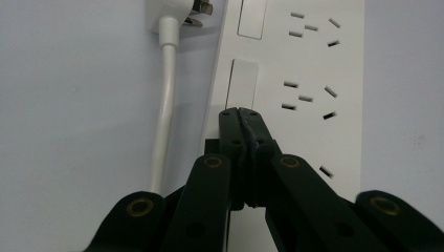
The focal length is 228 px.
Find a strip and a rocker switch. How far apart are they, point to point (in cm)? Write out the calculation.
Strip: at (314, 131), depth ~ 12.1 cm
Rocker switch: at (242, 84), depth ~ 12.1 cm
Difference across the image ~ 4.6 cm
Depth difference = 12.1 - 12.1 = 0.0 cm
Distance = sqrt(difference across the image**2 + depth difference**2) = sqrt(4.6**2 + 0.0**2) = 4.6 cm
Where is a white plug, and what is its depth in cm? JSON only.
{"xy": [173, 13], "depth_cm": 12.1}
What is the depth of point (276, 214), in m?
0.073
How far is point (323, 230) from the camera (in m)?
0.050
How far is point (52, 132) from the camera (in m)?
0.128
